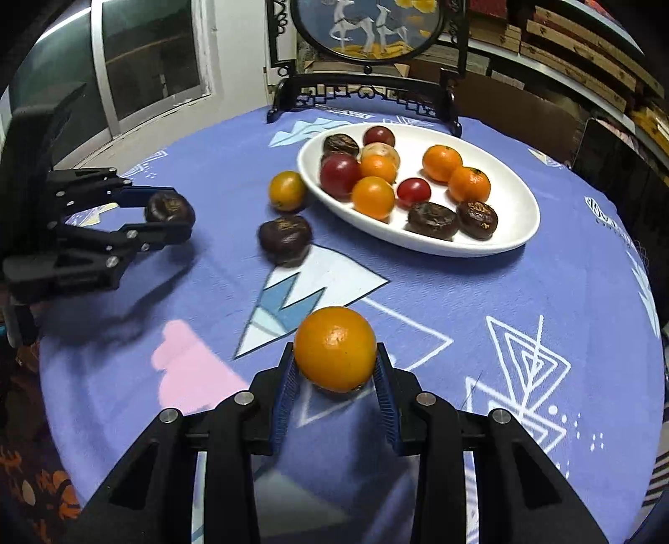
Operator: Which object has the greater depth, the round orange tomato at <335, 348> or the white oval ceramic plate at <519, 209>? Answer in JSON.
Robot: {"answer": "white oval ceramic plate"}
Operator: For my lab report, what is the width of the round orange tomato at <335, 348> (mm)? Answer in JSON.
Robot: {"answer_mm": 35}
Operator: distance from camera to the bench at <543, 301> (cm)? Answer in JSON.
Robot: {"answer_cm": 16.3}
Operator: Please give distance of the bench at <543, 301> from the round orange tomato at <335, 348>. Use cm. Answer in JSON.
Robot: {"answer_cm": 18.5}
